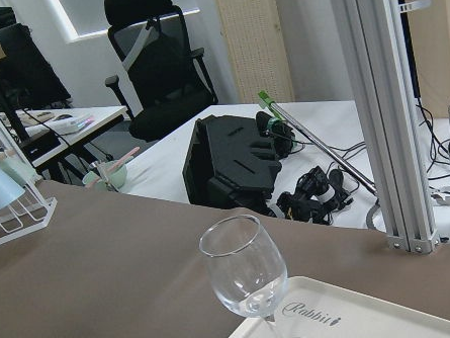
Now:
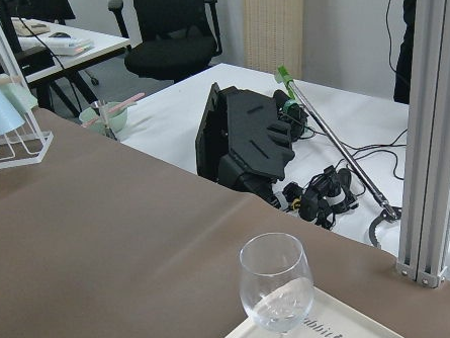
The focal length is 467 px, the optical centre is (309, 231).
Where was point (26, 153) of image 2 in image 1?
[33, 221]
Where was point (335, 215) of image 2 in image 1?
[331, 213]
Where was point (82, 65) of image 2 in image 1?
[86, 138]
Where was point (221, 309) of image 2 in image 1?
[220, 319]
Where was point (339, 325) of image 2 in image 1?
[336, 309]
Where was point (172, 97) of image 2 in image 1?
[167, 146]
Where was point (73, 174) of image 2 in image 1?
[76, 229]
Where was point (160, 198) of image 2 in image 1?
[156, 232]
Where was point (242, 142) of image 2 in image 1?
[226, 163]
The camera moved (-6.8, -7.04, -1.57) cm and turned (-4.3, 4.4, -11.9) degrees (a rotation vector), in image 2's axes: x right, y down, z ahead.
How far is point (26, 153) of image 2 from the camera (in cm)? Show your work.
Match in image 1: (33, 221)
Lens distortion: small
Corrected for the turn = (33, 221) rotated by (4.3, -4.4, 11.9) degrees = (-8, 121)
Disparity in x = -8 - 26 = -34 px
Pixels from centre = -8 - 309 = -317 px
Depth = (focal length * move right - pixels from centre * move ahead) / disparity = (467 * (-6.8) - (-317) * (-1.57)) / (-34) = (-3175.6 - 497.69) / (-34) = -3673.29 / (-34) = 108.0 cm
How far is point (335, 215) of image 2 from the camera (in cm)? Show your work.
Match in image 1: (331, 213)
Lens distortion: small
Corrected for the turn = (331, 213) rotated by (4.3, -4.4, 11.9) degrees = (302, 179)
Disparity in y = 179 - 215 = -36 px
Pixels from centre = 179 - 231 = -52 px
Depth = (focal length * move down - pixels from centre * move ahead) / disparity = (467 * (-7.04) - (-52) * (-1.57)) / (-36) = (-3287.68 - 81.64) / (-36) = -3369.32 / (-36) = 93.6 cm
